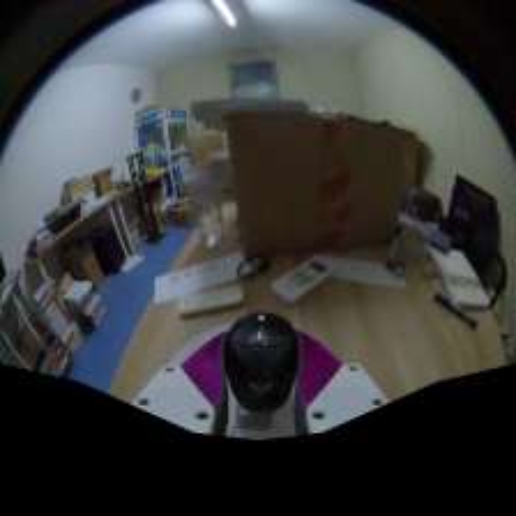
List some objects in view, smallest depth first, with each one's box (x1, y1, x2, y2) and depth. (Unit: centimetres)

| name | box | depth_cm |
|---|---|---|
| white remote control | [177, 286, 244, 316] | 35.3 |
| cardboard box | [226, 111, 417, 258] | 37.0 |
| white remote control | [272, 256, 332, 304] | 37.2 |
| white paper sheet | [322, 256, 405, 288] | 38.6 |
| white paper sheet | [154, 253, 244, 304] | 43.5 |
| glass cup | [198, 200, 223, 249] | 50.8 |
| cardboard box | [92, 168, 113, 198] | 167.6 |
| cardboard box | [168, 203, 196, 228] | 253.7 |
| cardboard box | [189, 134, 223, 164] | 265.1 |

